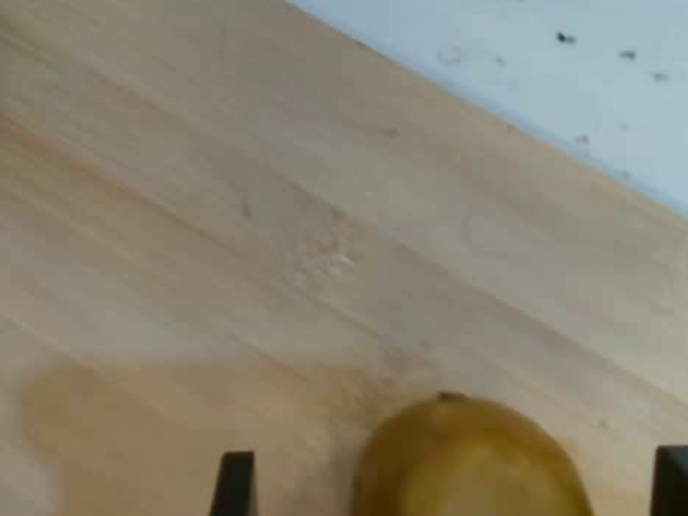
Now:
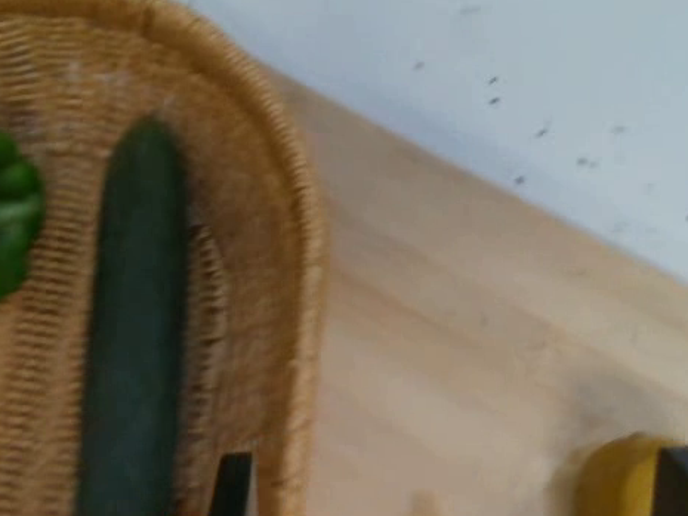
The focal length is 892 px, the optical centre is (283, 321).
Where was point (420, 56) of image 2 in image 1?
out of view
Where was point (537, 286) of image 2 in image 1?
[327, 152]
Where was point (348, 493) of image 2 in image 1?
[22, 488]
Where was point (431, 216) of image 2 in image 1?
[168, 41]
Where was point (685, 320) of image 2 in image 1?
[545, 201]
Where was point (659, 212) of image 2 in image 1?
[514, 32]
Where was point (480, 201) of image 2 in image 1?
[244, 17]
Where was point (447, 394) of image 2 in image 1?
[183, 325]
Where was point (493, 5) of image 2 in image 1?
out of view
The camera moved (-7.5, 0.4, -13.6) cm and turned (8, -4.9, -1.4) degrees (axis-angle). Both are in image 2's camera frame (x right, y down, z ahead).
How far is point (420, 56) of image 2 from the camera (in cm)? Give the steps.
Match in image 1: out of view, so can't triangulate
Estimated depth ≈ 43.3 cm
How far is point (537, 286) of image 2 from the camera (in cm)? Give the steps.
Match in image 1: (327, 152)
Lens distortion: small
Without the rotation = (327, 152) rotated by (-8, 4.9, 1.4) degrees = (405, 280)
Disparity in x = 405 - 537 = -132 px
Pixels from centre = 405 - 283 = 122 px
Depth = (focal length · move right - pixels from centre · move ahead) / disparity = (892 · (-7.5) - 122 · (-13.6)) / (-132) = (-6690 - (-1659.2)) / (-132) = -5030.8 / (-132) = 38.1 cm
